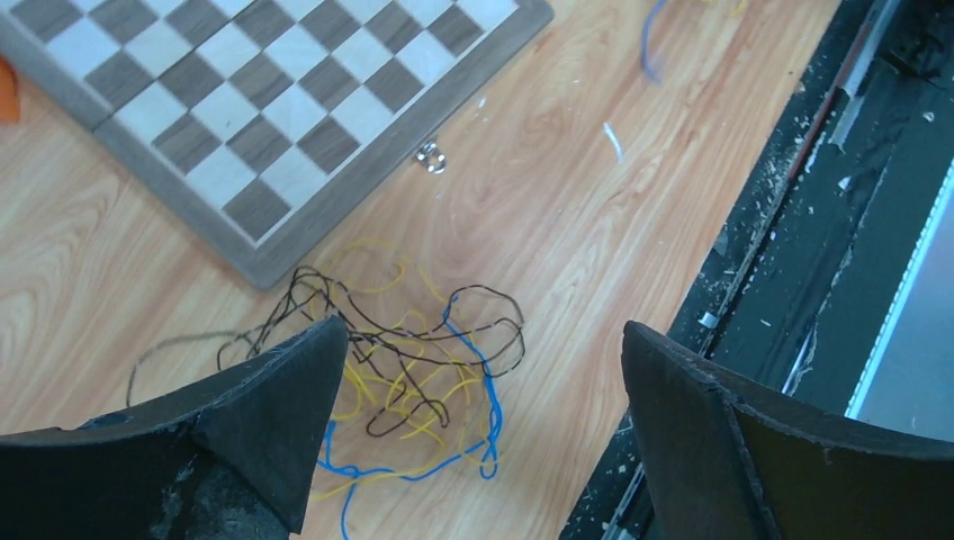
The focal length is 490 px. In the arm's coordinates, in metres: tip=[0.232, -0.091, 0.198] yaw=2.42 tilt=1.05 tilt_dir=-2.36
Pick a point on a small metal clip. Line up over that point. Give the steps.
Small metal clip: pixel (429, 156)
Where the gripper would land: (447, 340)
Gap right in the picture ≈ -0.016 m
Gap up in the picture ≈ 0.131 m
Picture right, in the arm's axes = (cos(yaw), sin(yaw)) = (cos(2.42), sin(2.42)) = (-0.751, 0.661)
Picture up, in the arm's axes = (-sin(yaw), cos(yaw)) = (-0.661, -0.751)
Move = gap right × picture right + gap up × picture up = -0.016 × (-0.751, 0.661) + 0.131 × (-0.661, -0.751) = (-0.075, -0.109) m
Target = tip + move = (0.232, -0.091) + (-0.075, -0.109) = (0.157, -0.200) m
Distance to move = √((-0.075)² + (-0.109)²) = 0.132 m
Lined up already (within 0.02 m)? 0.132 ≥ 0.02, so no
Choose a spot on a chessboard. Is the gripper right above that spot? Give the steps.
Chessboard: pixel (263, 104)
Where the gripper would land: (447, 340)
Gap right in the picture ≈ -0.125 m
Gap up in the picture ≈ 0.151 m
Picture right, in the arm's axes = (cos(yaw), sin(yaw)) = (cos(2.42), sin(2.42)) = (-0.751, 0.661)
Picture up, in the arm's axes = (-sin(yaw), cos(yaw)) = (-0.661, -0.751)
Move = gap right × picture right + gap up × picture up = -0.125 × (-0.751, 0.661) + 0.151 × (-0.661, -0.751) = (-0.006, -0.196) m
Target = tip + move = (0.232, -0.091) + (-0.006, -0.196) = (0.226, -0.287) m
Distance to move = √((-0.006)² + (-0.196)²) = 0.196 m
Lined up (within 0.02 m)? 0.196 ≥ 0.02, so no
